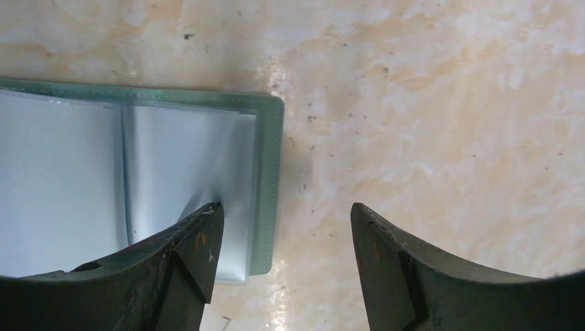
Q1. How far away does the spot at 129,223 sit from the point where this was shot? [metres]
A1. 0.150 metres

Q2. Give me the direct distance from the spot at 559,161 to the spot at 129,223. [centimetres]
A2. 32.7 centimetres

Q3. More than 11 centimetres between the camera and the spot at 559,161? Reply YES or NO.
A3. YES

